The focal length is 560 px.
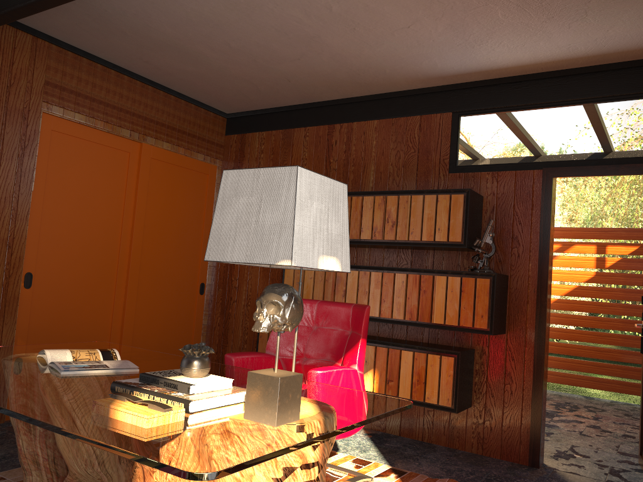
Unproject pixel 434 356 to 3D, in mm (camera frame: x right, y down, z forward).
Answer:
(737, 753, 3620)

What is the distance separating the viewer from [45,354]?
91.4 inches

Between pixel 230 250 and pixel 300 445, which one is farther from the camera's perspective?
pixel 230 250

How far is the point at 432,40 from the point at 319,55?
780 mm

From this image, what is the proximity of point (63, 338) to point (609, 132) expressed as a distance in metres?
3.94

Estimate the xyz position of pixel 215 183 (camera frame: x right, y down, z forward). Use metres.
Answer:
(-0.99, -0.53, 5.18)

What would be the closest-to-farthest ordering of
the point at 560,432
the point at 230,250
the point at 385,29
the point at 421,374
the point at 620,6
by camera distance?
the point at 230,250 < the point at 620,6 < the point at 385,29 < the point at 421,374 < the point at 560,432

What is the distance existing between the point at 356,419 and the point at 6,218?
114 inches

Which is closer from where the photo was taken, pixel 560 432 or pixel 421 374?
pixel 421 374

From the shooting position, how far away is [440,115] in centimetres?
412

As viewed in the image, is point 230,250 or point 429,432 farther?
point 429,432

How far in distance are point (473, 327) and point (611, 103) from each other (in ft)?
5.47

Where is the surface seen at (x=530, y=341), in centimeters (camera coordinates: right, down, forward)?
(136, 65, 362)

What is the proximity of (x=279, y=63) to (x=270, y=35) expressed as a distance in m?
0.45

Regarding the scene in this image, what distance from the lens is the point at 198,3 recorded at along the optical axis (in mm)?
3156

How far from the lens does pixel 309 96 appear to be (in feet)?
15.1

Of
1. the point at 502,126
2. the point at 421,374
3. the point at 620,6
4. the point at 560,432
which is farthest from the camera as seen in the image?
the point at 560,432

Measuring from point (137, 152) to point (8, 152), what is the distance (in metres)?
1.06

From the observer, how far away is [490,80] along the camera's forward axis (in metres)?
3.92

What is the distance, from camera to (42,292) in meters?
3.84

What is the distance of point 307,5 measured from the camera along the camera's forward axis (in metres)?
3.09

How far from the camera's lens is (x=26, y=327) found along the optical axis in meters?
3.74

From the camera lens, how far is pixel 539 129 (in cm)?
375
